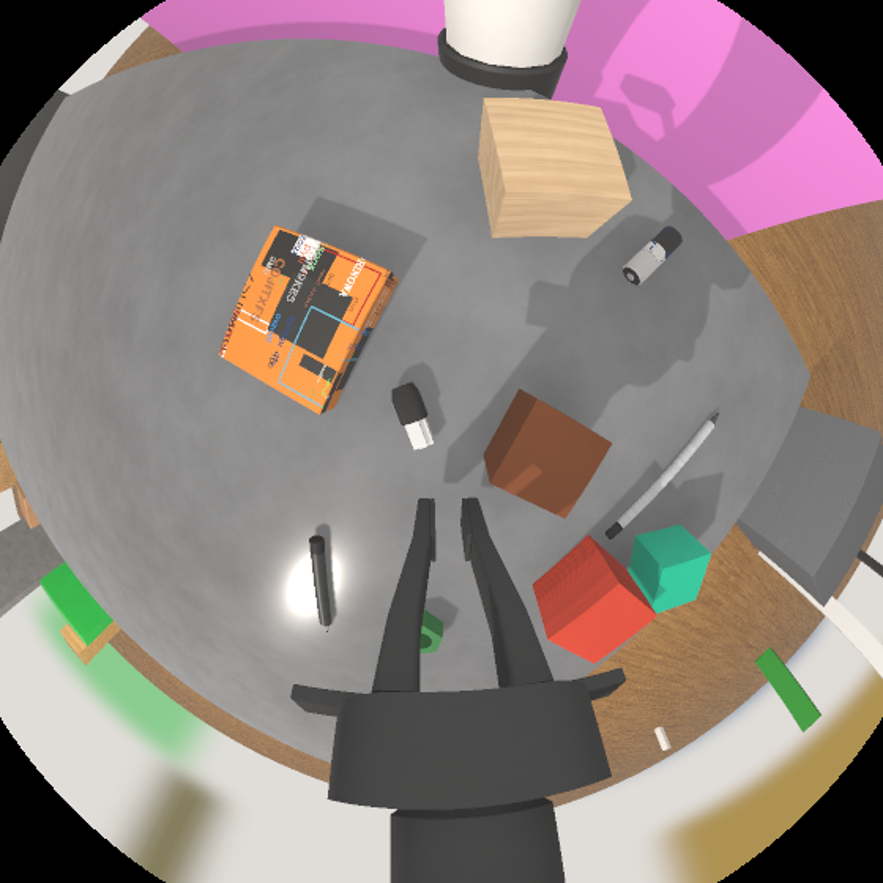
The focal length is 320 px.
Only counting the approach direction, the box at (306, 317) is forward of the fingertip plane by 23 mm.
In the wrist camera view, aligning the jaws with the box at (306, 317) takes a move of 71 mm to the left and 104 mm up.
In the gripper frame, the vertical correction needed to align with the block at (590, 603) is 36 mm down.
I can touch the pen at (663, 478) with my fingertips by moving 143 mm to the right, 11 mm up and 4 mm forward.
The up/down offset of the plug from the tool axis, in the gripper's frame, is 49 mm up.
